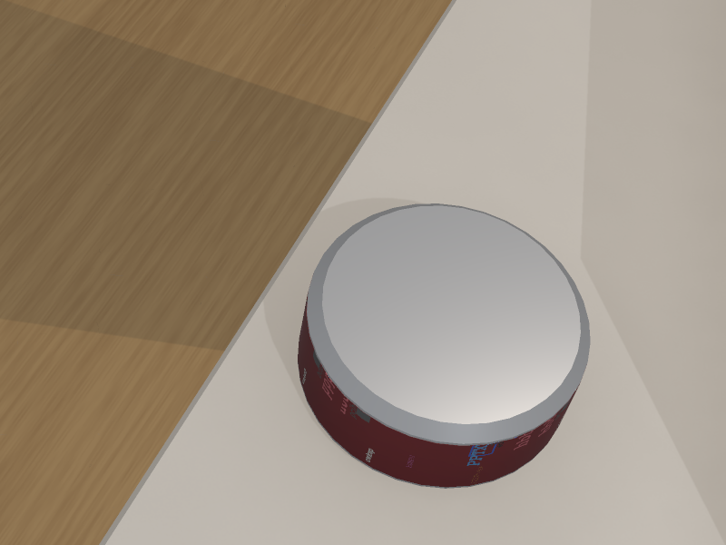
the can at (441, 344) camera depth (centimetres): 41.7
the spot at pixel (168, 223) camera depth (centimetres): 149.5
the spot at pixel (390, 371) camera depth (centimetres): 41.0
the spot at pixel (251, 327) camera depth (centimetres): 45.4
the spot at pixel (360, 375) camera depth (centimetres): 40.8
